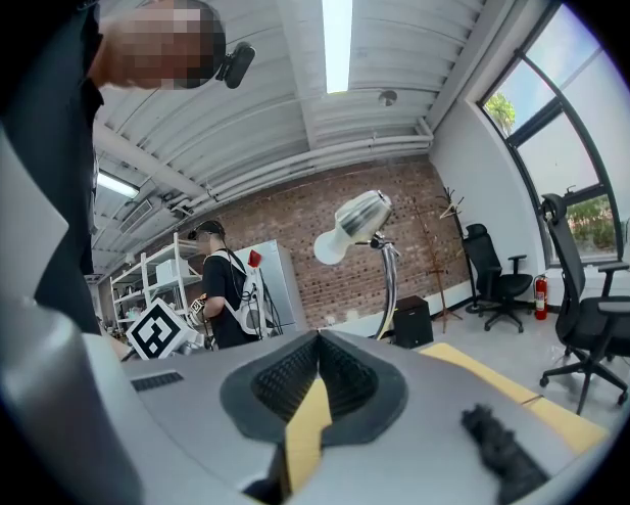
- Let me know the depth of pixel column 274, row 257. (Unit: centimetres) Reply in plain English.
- From the viewpoint of this photo, pixel column 274, row 257 is 153.5 cm away.
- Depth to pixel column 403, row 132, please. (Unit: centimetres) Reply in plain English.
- Pixel column 403, row 132 sits 199.8 cm from the camera.
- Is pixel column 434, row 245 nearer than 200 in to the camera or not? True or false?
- true
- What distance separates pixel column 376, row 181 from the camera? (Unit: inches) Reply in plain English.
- Relative to the camera, pixel column 376, row 181 sits at a depth of 84.0 in.
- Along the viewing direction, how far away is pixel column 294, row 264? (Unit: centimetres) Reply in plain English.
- Pixel column 294, row 264 sits 213.7 cm from the camera.
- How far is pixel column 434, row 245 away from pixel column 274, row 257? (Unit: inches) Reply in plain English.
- The distance of pixel column 434, row 245 from pixel column 274, row 257 is about 87.4 in.
